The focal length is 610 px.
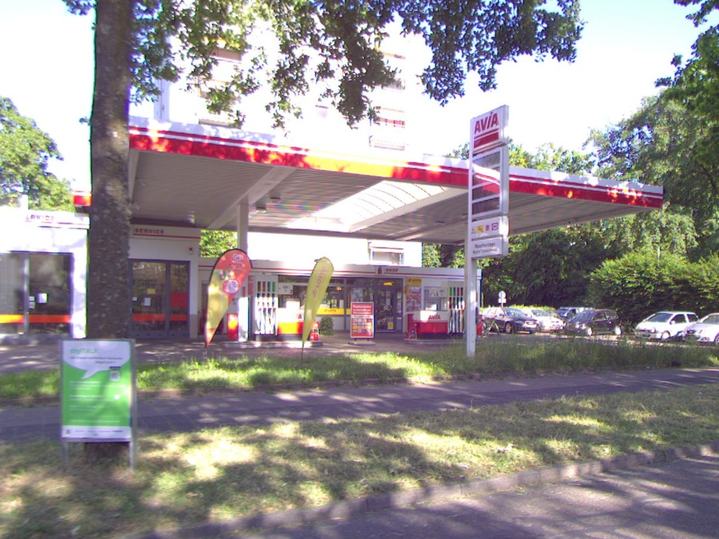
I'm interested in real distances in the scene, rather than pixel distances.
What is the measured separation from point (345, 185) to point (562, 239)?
5023 cm

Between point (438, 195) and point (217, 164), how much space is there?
7552 mm

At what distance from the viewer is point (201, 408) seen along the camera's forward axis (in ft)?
30.4

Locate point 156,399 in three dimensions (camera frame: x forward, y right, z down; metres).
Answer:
(10.14, -3.32, 2.04)

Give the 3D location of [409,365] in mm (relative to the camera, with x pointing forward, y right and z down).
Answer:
(13332, 1097, 2042)

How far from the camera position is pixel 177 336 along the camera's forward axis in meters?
24.0

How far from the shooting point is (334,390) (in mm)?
11222

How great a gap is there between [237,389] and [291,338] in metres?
9.66

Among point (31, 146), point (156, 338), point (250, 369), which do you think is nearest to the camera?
point (250, 369)

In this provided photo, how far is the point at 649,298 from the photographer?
32678mm

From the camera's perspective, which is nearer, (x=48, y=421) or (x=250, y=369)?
(x=48, y=421)

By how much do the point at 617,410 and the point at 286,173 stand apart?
11185mm

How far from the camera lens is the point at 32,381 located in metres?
10.6

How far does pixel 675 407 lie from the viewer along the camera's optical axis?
924 cm

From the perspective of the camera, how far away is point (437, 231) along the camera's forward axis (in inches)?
1162

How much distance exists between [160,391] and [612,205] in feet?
56.4

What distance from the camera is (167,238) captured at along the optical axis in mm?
25099

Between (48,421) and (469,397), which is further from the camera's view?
(469,397)

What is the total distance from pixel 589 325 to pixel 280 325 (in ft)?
33.1

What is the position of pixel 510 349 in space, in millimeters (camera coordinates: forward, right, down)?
(15168, 3841, 1938)

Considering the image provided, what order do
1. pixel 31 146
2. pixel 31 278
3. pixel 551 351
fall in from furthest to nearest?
pixel 31 146 → pixel 31 278 → pixel 551 351

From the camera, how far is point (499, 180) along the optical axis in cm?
1451

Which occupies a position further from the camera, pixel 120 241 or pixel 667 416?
pixel 667 416
